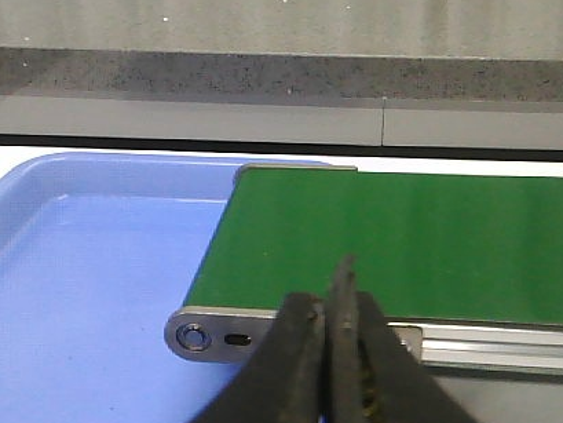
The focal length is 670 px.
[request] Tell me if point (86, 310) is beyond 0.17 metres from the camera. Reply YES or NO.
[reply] YES
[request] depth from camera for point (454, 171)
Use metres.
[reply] 0.584 metres
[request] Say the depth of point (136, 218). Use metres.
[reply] 0.521 metres
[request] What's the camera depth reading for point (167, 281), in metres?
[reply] 0.447 metres
